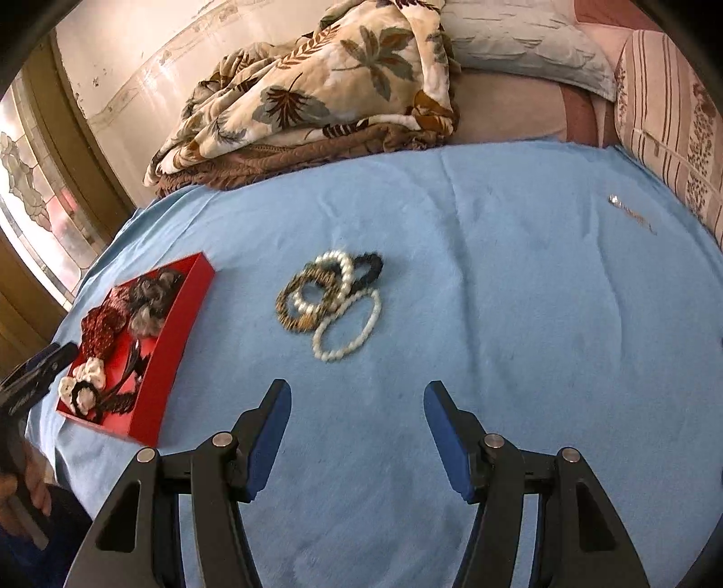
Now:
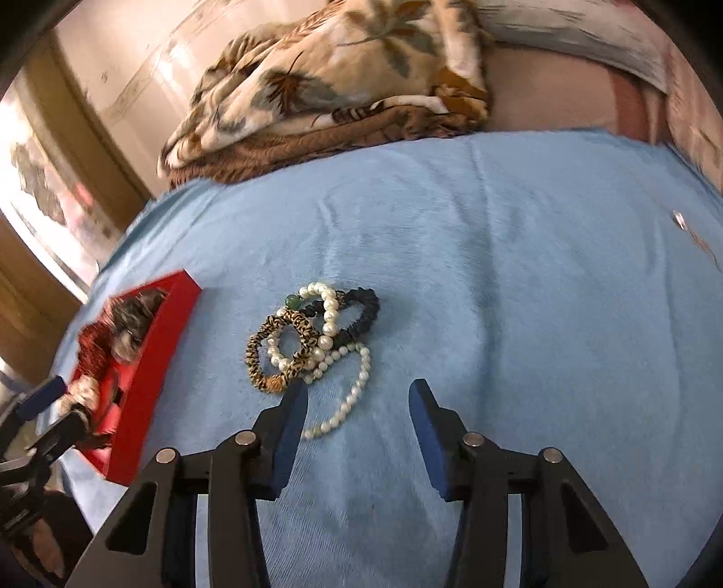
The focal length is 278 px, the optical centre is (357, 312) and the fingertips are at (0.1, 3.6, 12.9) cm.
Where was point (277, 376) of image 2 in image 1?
[307, 316]
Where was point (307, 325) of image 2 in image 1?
[330, 277]
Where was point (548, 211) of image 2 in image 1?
[502, 200]
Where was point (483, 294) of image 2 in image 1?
[457, 252]
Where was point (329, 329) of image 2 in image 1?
[348, 278]
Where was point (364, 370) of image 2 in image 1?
[377, 304]
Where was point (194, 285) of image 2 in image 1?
[210, 267]
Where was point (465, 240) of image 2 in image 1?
[440, 220]
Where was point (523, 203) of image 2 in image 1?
[483, 195]
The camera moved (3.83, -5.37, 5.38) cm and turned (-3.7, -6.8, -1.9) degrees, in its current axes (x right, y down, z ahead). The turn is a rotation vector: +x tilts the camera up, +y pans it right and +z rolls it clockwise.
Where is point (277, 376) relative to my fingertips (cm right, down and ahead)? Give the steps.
Match in image 1: (307, 316)
Lens distortion: small
With the camera's turn undone = (307, 316) rotated by (3.7, 6.8, 1.9) degrees = (341, 297)
Parallax in y = 297 - 376 = -79 px
Pixels from centre = 297 - 312 = -15 px
Depth = (focal length * move down - pixels from centre * move ahead) / parallax = (278 * (-5.37) - (-15) * 5.38) / (-79) = (-1492.86 - (-80.7)) / (-79) = -1412.16 / (-79) = 17.9 cm
Right of the camera: about -5.4 cm
Down from the camera: about 4.3 cm
From the fingertips = (right, down, depth) - fingertips = (-5.4, 4.3, 17.9) - (0.1, 3.6, 12.9) = (-5.5, 0.7, 5.0) cm
Between the fingers? no
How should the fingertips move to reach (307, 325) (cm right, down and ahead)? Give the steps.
Match in image 1: (330, 277)
Lens distortion: small
With the camera's turn undone = (330, 277) rotated by (3.7, 6.8, 1.9) degrees = (364, 258)
Parallax in y = 258 - 325 = -67 px
Pixels from centre = 258 - 312 = -54 px
Depth = (focal length * move down - pixels from centre * move ahead) / parallax = (278 * (-5.37) - (-54) * 5.38) / (-67) = (-1492.86 - (-290.52)) / (-67) = -1202.34 / (-67) = 17.9 cm
Right of the camera = (x - centre x) * depth / focal length = (307 - 357) * 17.9 / 278 = -3.2 cm
Down from the camera = (y - centre y) * depth / focal length = (325 - 312) * 17.9 / 278 = 0.8 cm
From the fingertips = (right, down, depth) - fingertips = (-3.2, 0.8, 17.9) - (0.1, 3.6, 12.9) = (-3.3, -2.8, 5.0) cm
Between the fingers? no
